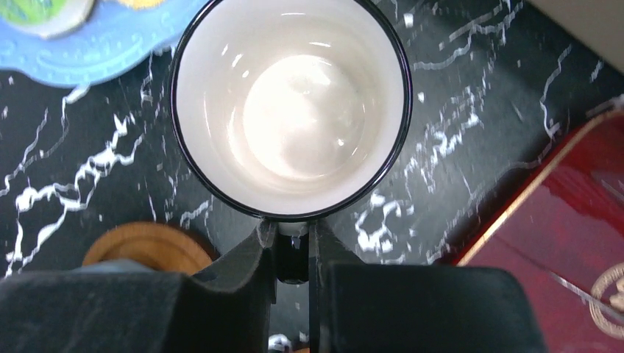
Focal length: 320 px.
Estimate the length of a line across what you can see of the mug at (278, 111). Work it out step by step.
True size ≈ 8.6 cm
Opposite edges: (171, 111), (410, 111)
Size in the image = 410 - 171 = 239 px
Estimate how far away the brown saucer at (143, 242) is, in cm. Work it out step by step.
True size ≈ 8.0 cm
Opposite edges: (96, 242), (205, 251)
Size in the image = √((205 - 96)² + (251 - 242)²) = 109 px
Distance from the camera = focal length · true size / size in the image = 320 · 8.0 / 109 = 23.5 cm
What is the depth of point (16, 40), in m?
0.20
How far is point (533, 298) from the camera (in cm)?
22.2
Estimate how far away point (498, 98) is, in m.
0.20
